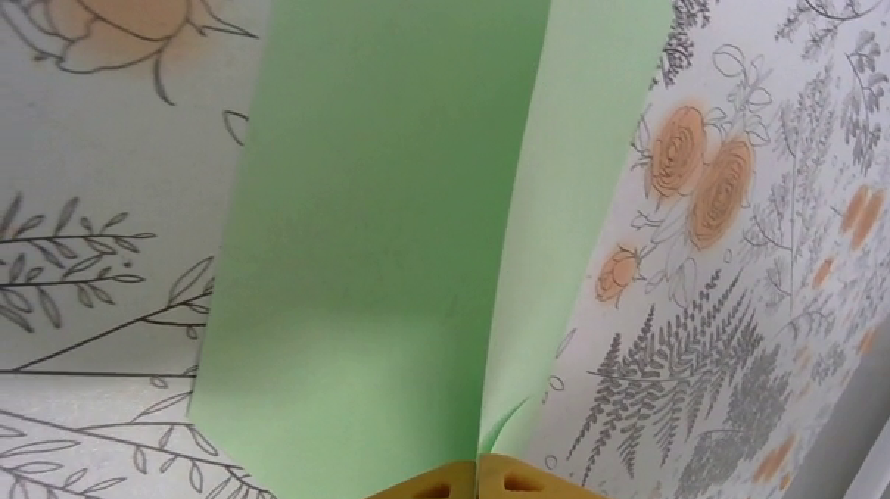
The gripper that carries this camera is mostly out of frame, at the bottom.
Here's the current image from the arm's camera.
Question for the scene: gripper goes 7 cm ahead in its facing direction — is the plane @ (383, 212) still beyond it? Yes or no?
no
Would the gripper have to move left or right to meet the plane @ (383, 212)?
left
